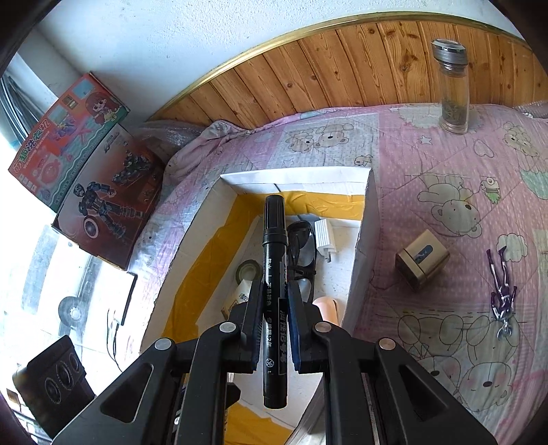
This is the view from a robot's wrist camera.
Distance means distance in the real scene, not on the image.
distance between the spot at pixel (414, 319) and the spot at pixel (141, 211): 33 inches
the spot at pixel (148, 290) → the spot at pixel (244, 411) length: 16 inches
more distant of the spot at pixel (244, 411) / the spot at pixel (148, 290): the spot at pixel (148, 290)
estimated 3D distance, the spot at pixel (411, 322) to the spot at pixel (343, 278): 4 inches
the spot at pixel (141, 211) distance from lens: 26 inches
the spot at pixel (414, 319) depth from viewpoint: 8 inches
the spot at pixel (183, 149) camera range: 24 inches
